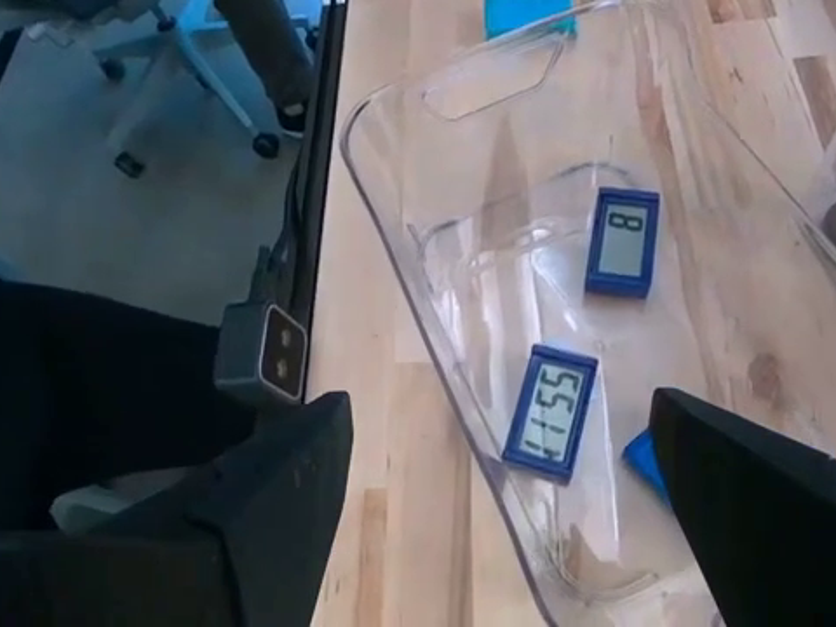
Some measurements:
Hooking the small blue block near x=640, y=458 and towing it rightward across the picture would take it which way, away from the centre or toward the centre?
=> away from the centre
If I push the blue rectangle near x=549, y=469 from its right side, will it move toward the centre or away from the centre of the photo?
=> toward the centre
